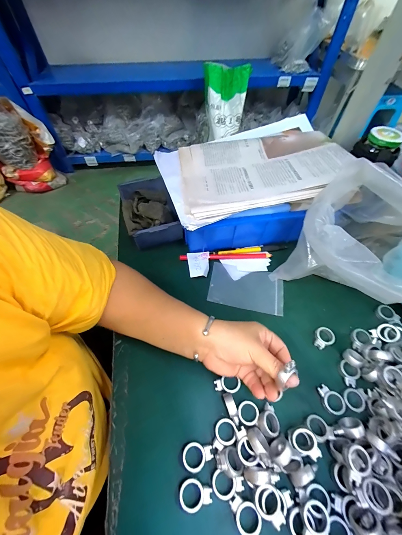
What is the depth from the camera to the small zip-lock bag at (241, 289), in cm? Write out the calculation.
Edge pixels: (209, 282), (283, 297)
Physical size across the line of sight ~ 12.9 cm
Size in pixels = sqrt((283 - 209)**2 + (297 - 282)**2) = 76 px
Focal length ~ 220 px
Depth = focal length * physical size / size in pixels = 220 * 12.9 / 76 = 37.3 cm
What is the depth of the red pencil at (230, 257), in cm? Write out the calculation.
Edge pixels: (179, 257), (271, 254)
Physical size across the line of sight ~ 17.2 cm
Size in pixels = sqrt((271 - 179)**2 + (257 - 254)**2) = 92 px
Depth = focal length * physical size / size in pixels = 220 * 17.2 / 92 = 41.1 cm
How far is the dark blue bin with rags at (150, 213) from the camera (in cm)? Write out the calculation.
Edge pixels: (141, 180), (159, 246)
Physical size across the line of sight ~ 13.6 cm
Size in pixels = sqrt((159 - 141)**2 + (246 - 180)**2) = 68 px
Depth = focal length * physical size / size in pixels = 220 * 13.6 / 68 = 44.0 cm
